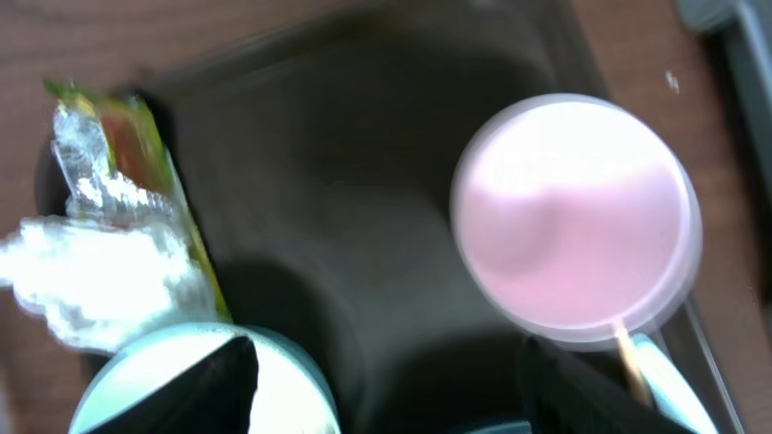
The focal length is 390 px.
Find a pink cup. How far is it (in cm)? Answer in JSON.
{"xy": [577, 224], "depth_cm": 13.9}
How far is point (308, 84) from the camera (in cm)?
22.0
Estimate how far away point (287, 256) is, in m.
0.21
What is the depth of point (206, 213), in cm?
21.7
